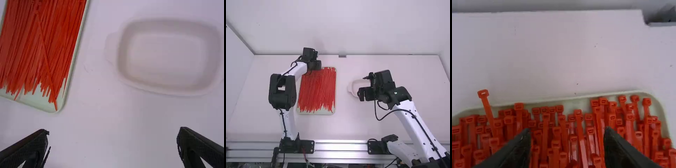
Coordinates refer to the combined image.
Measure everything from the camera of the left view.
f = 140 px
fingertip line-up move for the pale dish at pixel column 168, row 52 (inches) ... right by 5; up by 0
